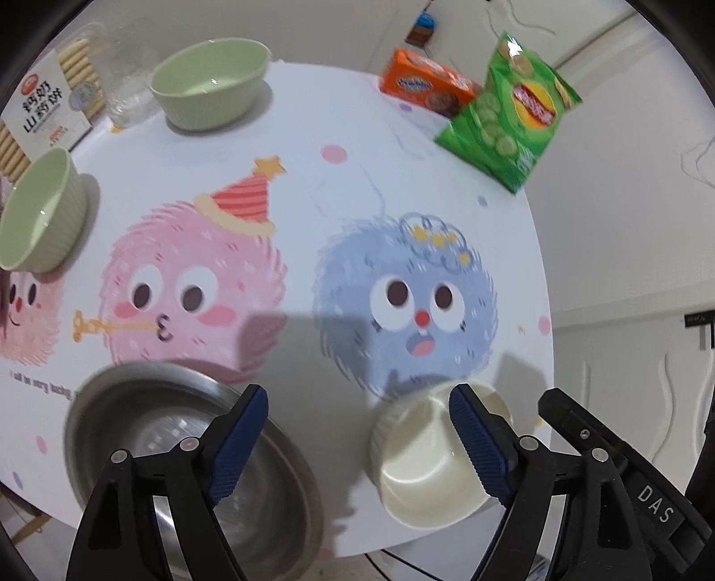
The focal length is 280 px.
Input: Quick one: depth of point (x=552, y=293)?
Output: 94.8cm
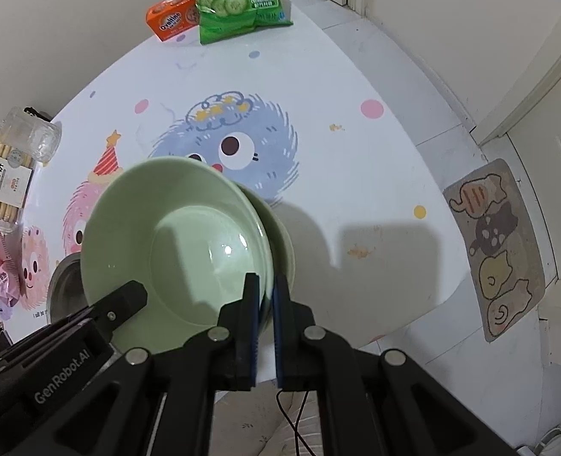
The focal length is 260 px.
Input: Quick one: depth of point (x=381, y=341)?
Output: 85.0cm
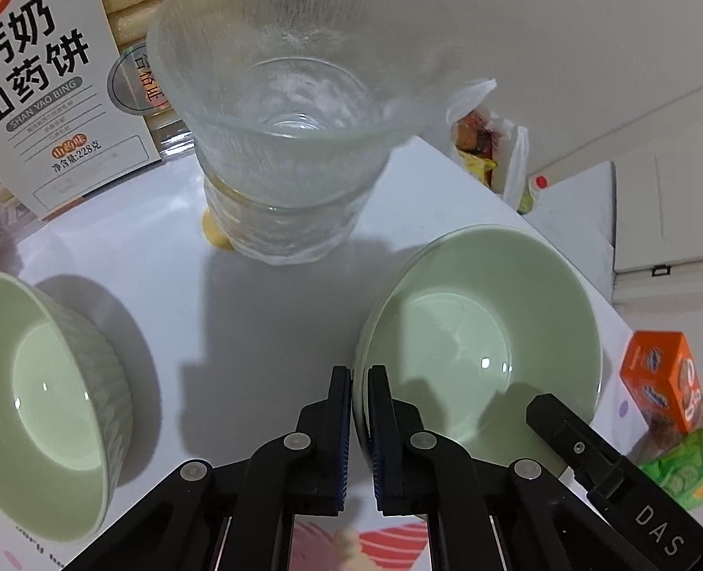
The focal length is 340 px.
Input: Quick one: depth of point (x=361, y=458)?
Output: 14.9cm
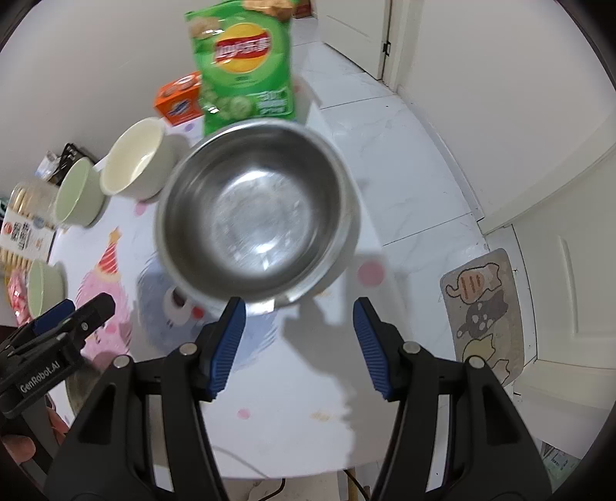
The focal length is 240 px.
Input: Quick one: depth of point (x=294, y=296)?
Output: 17.0cm
